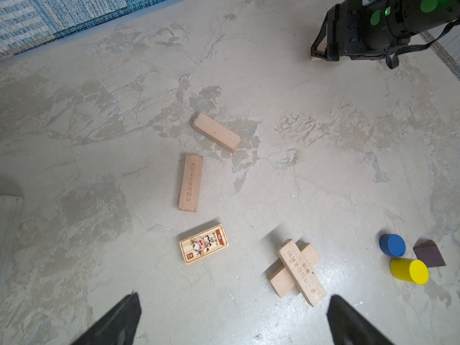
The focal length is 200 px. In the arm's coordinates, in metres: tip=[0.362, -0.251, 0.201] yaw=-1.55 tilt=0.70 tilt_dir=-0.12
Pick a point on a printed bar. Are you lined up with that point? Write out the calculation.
Printed bar: pixel (204, 244)
Where the gripper would land if lowered vertically: (216, 245)
Error right in the picture: about -0.017 m
Error up in the picture: about 0.001 m
Picture right, in the arm's axes = (cos(yaw), sin(yaw)) = (cos(-1.55), sin(-1.55)) = (0.021, -1.000)
Picture up, in the arm's axes = (-sin(yaw), cos(yaw)) = (1.000, 0.021)
Move = error right * picture right + error up * picture up = -0.017 * (0.021, -1.000) + 0.001 * (1.000, 0.021) = (0.001, 0.017) m
Goal = tip + move = (0.362, -0.251) + (0.001, 0.017) = (0.363, -0.234) m
Length of the move = sqrt(0.001^2 + 0.017^2) = 0.017 m
Lined up (within 0.02 m)? 0.017 < 0.02, so yes
